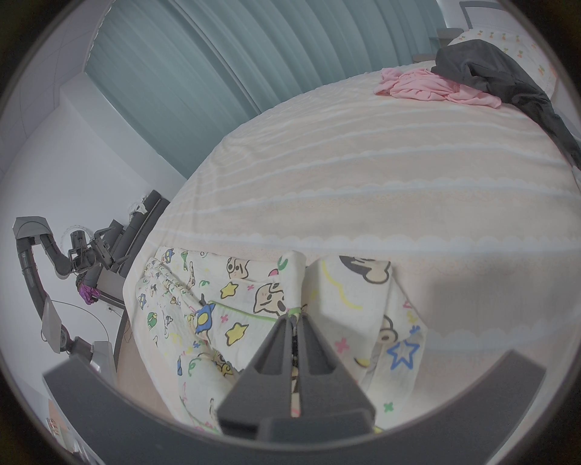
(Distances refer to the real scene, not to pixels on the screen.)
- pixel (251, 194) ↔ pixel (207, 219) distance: 14.0cm
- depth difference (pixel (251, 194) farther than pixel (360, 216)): 13.9cm
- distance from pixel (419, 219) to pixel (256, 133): 73.4cm
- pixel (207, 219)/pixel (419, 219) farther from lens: pixel (207, 219)
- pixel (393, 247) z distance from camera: 12.4cm
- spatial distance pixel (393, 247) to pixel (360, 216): 4.9cm
